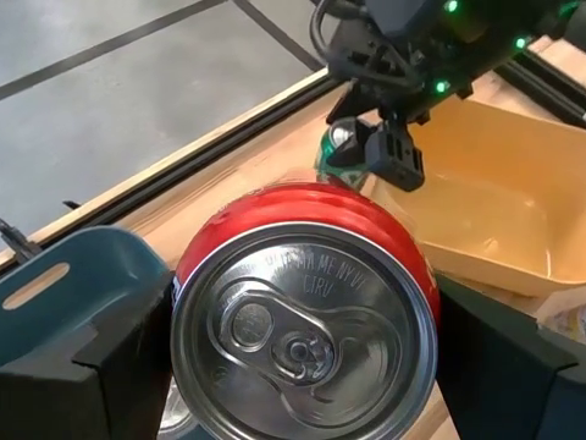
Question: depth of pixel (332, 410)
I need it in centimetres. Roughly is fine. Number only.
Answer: 8

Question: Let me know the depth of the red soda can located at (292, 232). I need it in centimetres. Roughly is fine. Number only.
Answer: 7

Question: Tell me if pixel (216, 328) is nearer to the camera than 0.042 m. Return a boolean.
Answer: false

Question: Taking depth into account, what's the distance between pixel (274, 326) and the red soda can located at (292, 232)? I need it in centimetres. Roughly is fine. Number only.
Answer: 2

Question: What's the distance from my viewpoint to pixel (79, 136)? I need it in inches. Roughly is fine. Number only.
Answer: 60

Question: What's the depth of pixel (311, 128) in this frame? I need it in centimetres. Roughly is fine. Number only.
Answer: 59

